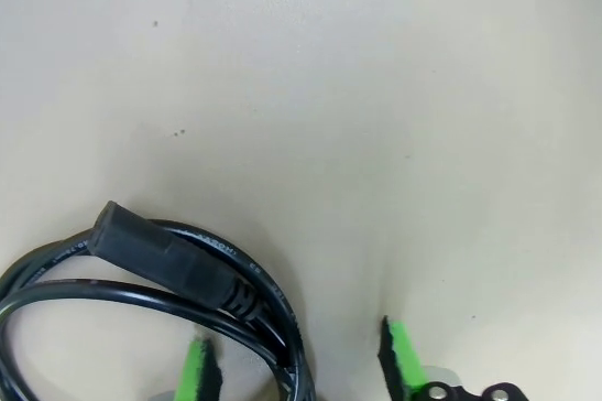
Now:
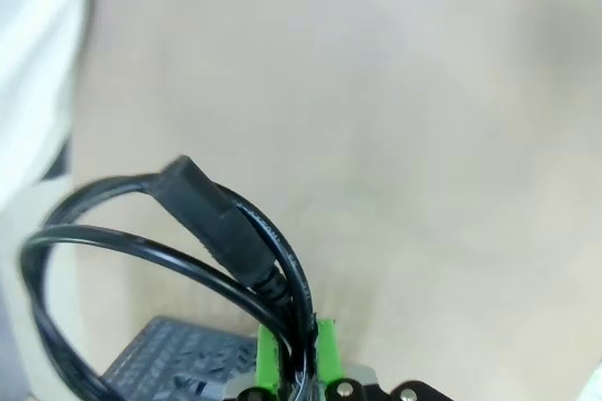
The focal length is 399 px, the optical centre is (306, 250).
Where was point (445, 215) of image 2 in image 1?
[462, 323]
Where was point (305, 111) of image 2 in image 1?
[134, 185]
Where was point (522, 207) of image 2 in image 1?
[587, 271]
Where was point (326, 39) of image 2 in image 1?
[144, 10]
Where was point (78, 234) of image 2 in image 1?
moved
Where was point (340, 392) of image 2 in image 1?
on the gripper
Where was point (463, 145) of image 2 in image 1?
[489, 187]
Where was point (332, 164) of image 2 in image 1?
hidden
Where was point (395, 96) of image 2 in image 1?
[328, 106]
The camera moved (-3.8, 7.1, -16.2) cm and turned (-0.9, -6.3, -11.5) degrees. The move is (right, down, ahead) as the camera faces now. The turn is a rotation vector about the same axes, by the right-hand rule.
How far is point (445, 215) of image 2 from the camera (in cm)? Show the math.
Same point in image 1: (462, 323)
Lens distortion: too large to triangulate
Depth by eye ≈ 31.4 cm
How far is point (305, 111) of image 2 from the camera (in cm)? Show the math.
Same point in image 1: (134, 185)
Lens distortion: too large to triangulate
Depth by eye ≈ 29.2 cm
